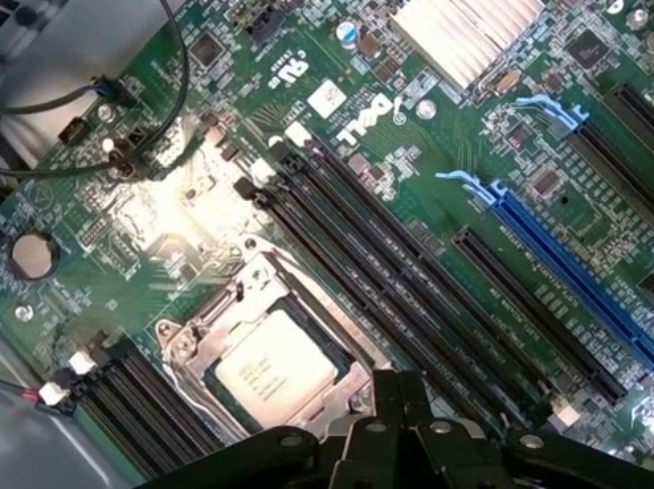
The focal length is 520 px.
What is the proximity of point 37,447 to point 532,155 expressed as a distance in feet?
0.775

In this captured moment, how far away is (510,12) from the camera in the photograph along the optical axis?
0.622 ft

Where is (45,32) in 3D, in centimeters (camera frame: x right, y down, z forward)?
(-13.5, -10.2, 25.2)

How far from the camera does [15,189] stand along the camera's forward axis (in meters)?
0.244

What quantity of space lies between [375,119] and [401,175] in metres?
0.025

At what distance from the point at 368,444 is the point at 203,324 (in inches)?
5.54

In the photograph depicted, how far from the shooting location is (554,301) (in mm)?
204

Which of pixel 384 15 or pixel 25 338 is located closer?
pixel 384 15

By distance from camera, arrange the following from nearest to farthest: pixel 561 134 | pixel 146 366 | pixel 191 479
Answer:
pixel 191 479 → pixel 561 134 → pixel 146 366

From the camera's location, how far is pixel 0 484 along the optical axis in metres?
0.202

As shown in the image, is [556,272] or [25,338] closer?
[556,272]

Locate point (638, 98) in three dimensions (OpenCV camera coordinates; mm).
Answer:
(115, -54, 184)

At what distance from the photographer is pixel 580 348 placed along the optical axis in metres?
0.195

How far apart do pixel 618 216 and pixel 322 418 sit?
0.474 ft

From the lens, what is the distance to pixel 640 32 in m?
0.191

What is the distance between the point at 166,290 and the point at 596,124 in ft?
0.628

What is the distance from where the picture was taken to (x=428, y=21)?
0.195 m

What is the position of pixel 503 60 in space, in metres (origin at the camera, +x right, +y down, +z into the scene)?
(0.070, -0.073, 0.199)

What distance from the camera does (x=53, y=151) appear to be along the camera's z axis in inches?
9.40

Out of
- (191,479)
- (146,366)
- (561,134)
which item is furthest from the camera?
(146,366)

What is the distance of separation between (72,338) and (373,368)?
0.138 m

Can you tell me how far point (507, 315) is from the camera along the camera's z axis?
20.8 centimetres

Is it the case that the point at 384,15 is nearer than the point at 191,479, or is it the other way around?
the point at 191,479
